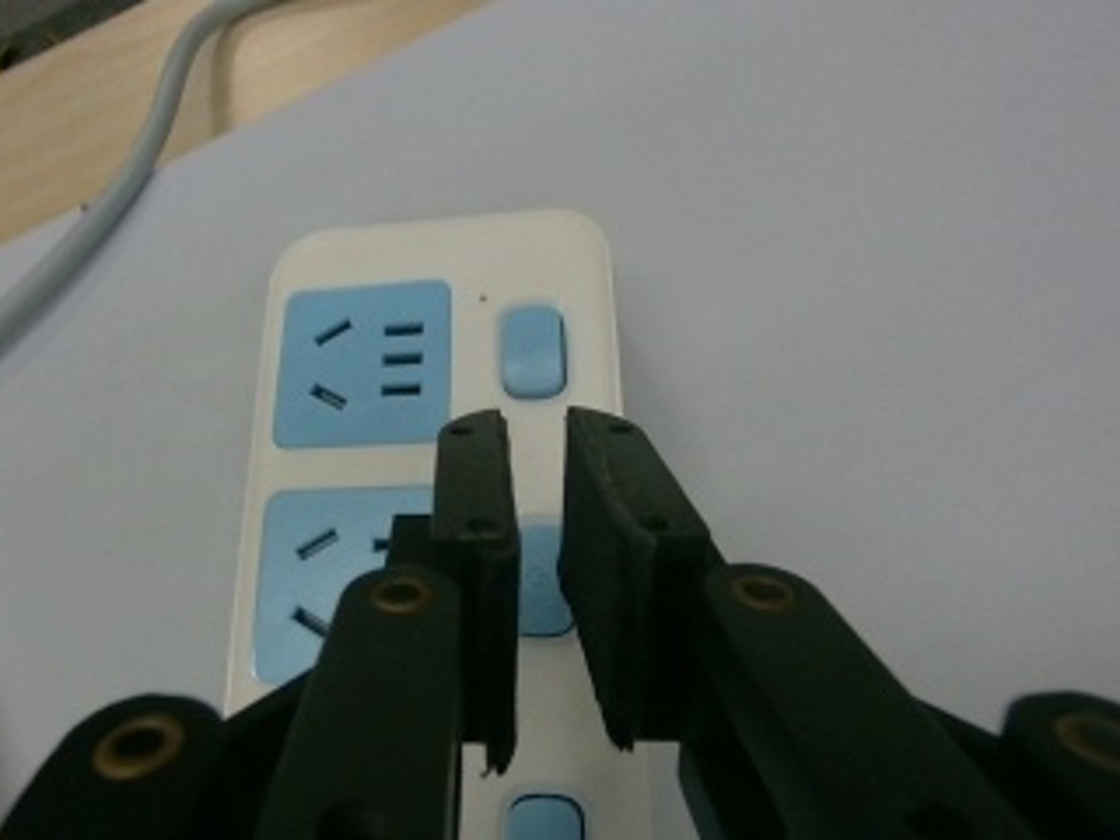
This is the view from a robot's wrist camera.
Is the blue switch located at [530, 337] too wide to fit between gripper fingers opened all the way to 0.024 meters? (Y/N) N
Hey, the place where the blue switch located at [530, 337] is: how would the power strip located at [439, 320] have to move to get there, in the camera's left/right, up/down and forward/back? 0.017 meters to the right, 0.004 meters down and 0.005 meters back
